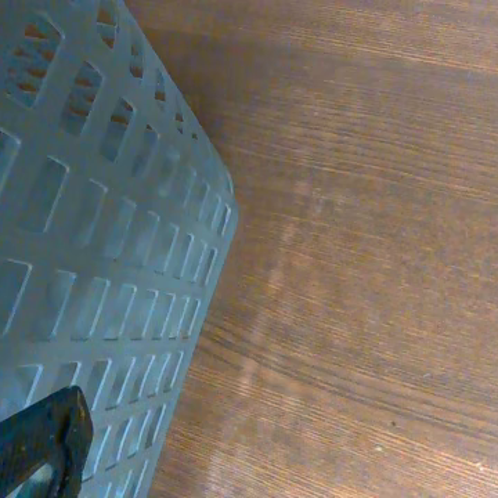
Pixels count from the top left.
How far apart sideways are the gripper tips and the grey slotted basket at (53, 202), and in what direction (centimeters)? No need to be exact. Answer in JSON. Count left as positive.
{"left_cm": 9}

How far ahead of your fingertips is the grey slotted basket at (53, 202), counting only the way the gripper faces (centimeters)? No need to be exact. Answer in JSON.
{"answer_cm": 8}

